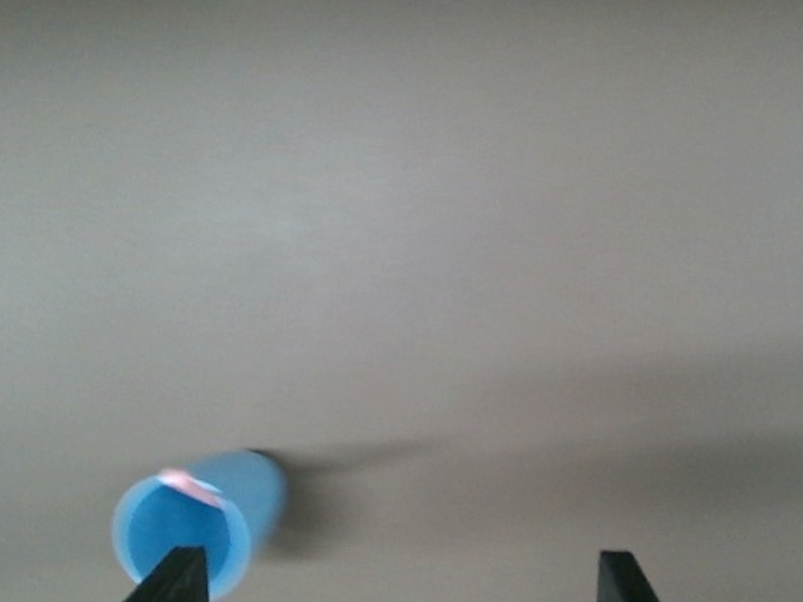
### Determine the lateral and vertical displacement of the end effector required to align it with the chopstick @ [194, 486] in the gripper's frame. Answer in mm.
Left 140 millimeters, down 62 millimeters

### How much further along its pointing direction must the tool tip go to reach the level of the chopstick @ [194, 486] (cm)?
22 centimeters

